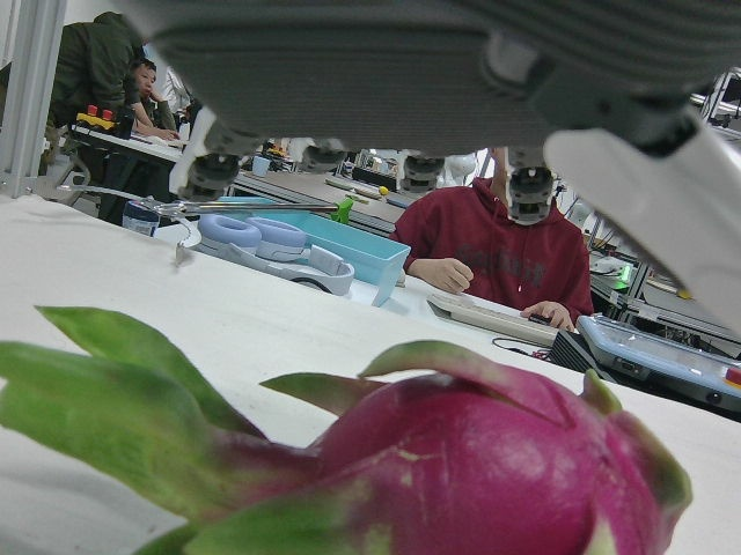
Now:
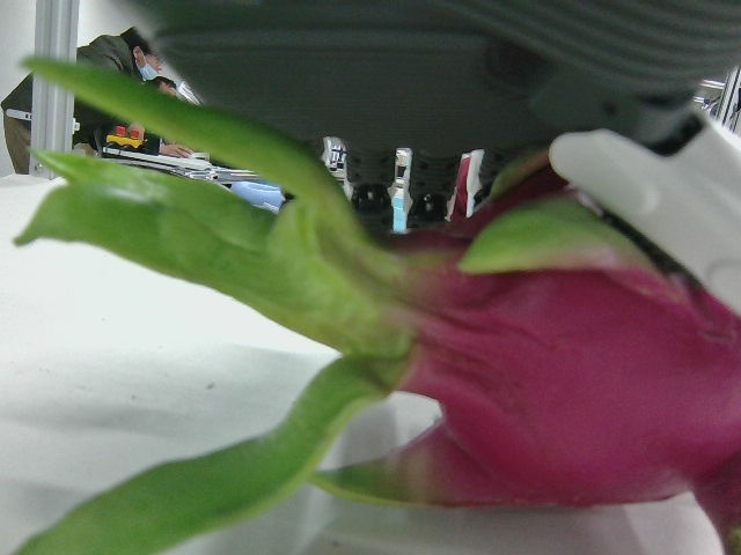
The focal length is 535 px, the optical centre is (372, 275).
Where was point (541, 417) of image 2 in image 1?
out of view
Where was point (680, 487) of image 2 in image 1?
out of view
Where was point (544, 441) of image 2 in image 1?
out of view
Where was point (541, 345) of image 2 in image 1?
out of view
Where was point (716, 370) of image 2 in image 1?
out of view
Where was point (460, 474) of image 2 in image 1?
out of view
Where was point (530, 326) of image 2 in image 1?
out of view
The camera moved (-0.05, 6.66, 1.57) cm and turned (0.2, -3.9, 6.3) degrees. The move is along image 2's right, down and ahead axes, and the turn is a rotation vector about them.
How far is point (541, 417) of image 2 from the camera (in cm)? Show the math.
Same point in image 1: out of view, so can't triangulate
Estimated depth ≈ 10.9 cm
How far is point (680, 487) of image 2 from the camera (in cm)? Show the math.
Same point in image 1: out of view, so can't triangulate
Estimated depth ≈ 11.9 cm
